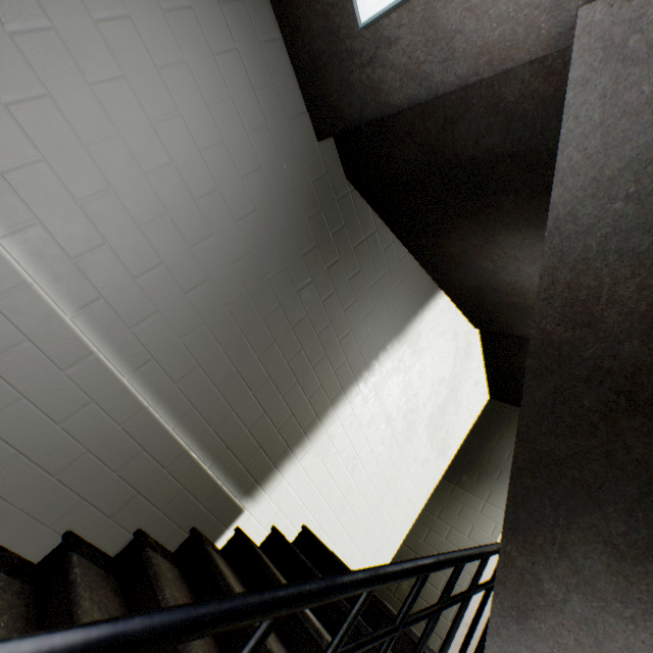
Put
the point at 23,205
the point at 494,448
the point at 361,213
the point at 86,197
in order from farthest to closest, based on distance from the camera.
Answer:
the point at 494,448
the point at 361,213
the point at 86,197
the point at 23,205

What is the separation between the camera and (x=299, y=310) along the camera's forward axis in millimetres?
2414

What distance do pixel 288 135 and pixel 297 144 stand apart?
8 centimetres

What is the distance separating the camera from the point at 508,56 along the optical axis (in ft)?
4.46

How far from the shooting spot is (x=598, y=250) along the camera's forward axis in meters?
1.13

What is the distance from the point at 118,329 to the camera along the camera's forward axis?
5.43 feet

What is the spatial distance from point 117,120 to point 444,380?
3972mm

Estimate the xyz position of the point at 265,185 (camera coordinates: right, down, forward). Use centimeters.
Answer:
(-38, -90, 207)

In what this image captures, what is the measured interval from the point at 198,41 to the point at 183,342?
5.20ft

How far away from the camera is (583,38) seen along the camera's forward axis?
3.61ft

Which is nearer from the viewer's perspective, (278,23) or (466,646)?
(466,646)

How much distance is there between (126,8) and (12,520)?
2.38 m

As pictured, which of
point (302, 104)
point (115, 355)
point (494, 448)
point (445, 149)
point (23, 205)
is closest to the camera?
point (23, 205)

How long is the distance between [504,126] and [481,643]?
2728 millimetres

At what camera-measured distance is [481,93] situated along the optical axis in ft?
5.33

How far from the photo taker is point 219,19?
1.74 meters

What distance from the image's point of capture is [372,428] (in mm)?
3277

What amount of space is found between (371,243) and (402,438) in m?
2.22

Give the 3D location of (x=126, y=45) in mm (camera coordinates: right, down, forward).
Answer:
(-917, -1286, 1494)

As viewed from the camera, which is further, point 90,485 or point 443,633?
point 443,633

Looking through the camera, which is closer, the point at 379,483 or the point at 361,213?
the point at 361,213

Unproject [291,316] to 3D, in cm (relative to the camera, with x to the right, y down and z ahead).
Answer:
(-26, -7, 237)

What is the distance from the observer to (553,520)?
1.34m
